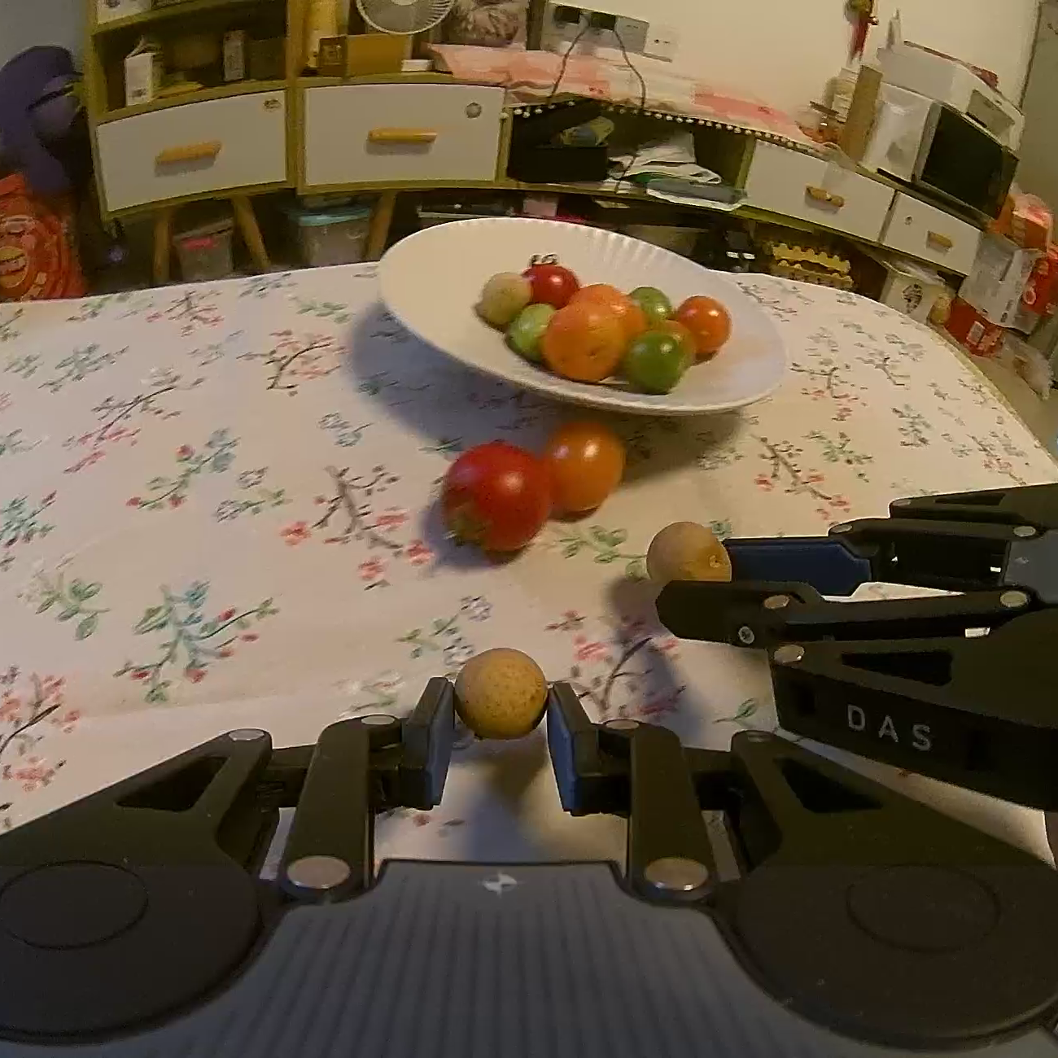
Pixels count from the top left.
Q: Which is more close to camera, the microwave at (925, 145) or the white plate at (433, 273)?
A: the white plate
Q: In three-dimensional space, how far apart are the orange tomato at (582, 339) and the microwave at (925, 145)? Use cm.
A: ~153.0 cm
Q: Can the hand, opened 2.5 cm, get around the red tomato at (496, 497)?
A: no
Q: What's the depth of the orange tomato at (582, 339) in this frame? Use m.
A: ~0.246 m
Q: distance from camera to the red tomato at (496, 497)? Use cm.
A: ~19.7 cm
